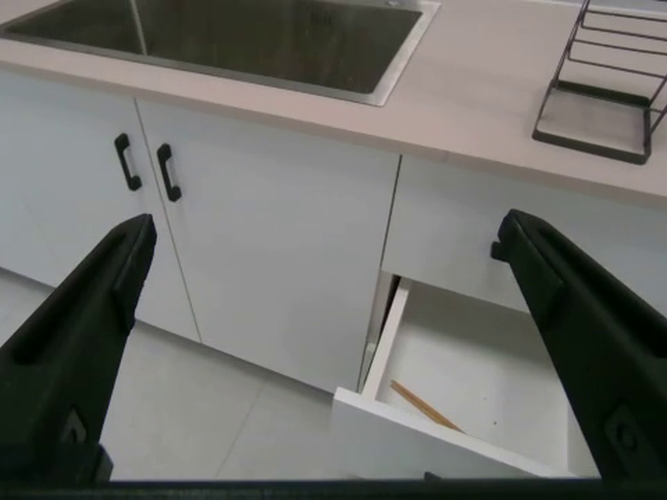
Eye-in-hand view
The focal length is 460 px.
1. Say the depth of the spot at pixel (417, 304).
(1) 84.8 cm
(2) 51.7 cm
1
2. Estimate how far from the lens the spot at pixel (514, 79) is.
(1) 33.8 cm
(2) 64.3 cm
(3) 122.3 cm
2
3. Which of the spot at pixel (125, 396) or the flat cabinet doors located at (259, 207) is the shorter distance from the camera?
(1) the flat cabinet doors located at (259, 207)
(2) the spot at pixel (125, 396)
1
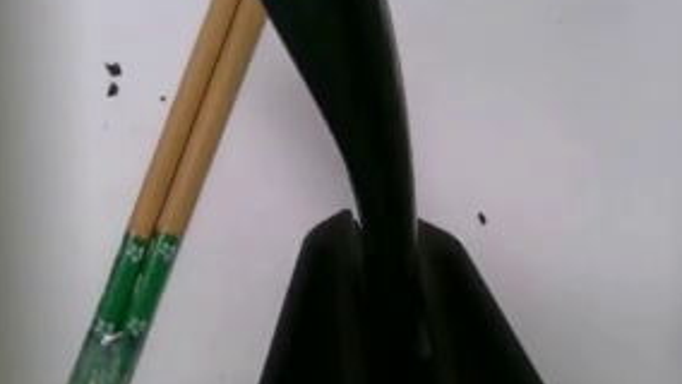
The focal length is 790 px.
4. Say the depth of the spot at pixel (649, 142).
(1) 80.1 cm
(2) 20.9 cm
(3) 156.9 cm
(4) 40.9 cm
2
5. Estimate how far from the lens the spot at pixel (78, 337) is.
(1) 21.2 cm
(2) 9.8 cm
1
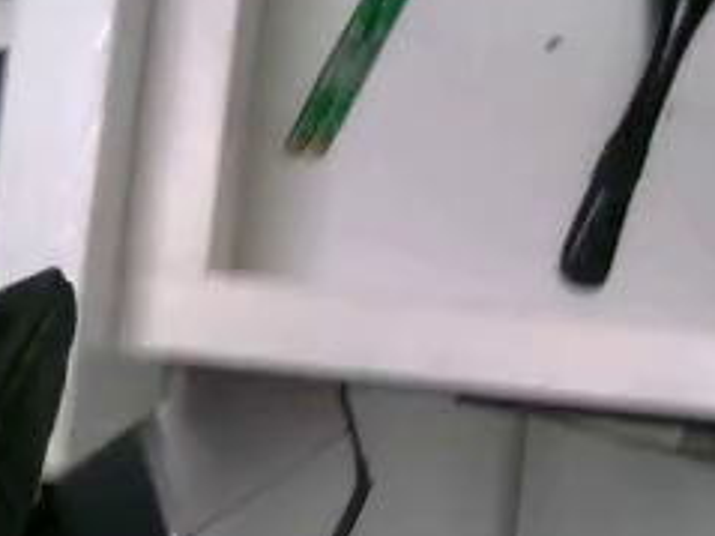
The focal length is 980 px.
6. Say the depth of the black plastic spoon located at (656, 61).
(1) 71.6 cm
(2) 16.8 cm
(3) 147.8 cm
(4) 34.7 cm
4
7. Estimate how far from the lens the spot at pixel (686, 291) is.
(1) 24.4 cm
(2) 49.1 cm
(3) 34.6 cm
3
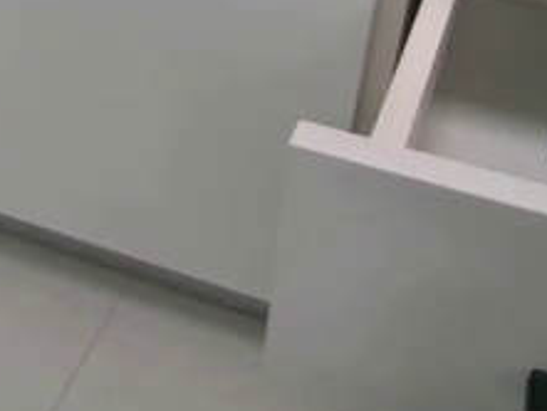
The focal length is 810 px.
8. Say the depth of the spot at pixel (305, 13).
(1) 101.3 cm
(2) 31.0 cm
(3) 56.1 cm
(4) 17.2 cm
3
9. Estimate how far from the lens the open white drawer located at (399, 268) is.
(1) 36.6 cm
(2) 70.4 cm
1
